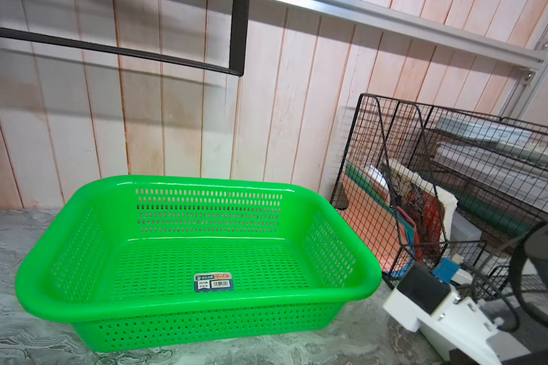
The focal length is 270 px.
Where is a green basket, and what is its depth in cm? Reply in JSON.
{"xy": [138, 232], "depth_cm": 43.9}
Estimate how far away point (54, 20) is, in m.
0.406
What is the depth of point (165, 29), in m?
0.447
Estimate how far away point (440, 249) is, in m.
0.467
